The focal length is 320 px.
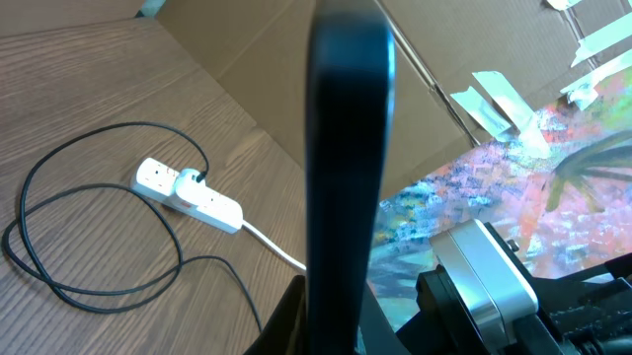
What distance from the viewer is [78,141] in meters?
0.48

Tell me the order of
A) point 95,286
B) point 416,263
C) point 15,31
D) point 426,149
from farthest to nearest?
1. point 416,263
2. point 426,149
3. point 15,31
4. point 95,286

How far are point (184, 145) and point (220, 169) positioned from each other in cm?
9.0

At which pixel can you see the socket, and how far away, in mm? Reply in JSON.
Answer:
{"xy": [189, 193], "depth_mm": 518}

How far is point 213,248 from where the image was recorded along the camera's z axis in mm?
566

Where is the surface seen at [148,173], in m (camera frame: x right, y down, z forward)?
(-0.271, -0.008, 0.515)

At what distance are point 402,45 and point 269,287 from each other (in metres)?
0.64

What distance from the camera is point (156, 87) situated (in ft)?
2.22

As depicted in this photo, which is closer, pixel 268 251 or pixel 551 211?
pixel 268 251

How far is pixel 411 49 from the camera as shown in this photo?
0.79 meters

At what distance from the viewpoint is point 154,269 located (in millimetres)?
465

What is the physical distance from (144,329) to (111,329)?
0.04 m

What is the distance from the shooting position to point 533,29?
0.74 metres

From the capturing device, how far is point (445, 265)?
0.438 ft

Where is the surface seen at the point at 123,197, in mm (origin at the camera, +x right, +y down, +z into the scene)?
(-295, 30, 487)

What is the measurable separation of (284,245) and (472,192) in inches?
24.60

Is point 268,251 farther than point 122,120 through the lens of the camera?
Yes

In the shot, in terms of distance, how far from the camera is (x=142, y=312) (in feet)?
1.38
